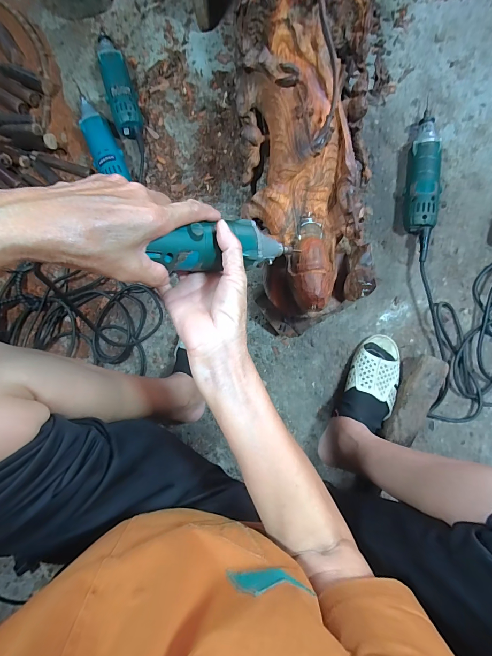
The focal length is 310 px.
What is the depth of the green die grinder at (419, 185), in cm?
55.6
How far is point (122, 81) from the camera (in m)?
0.589
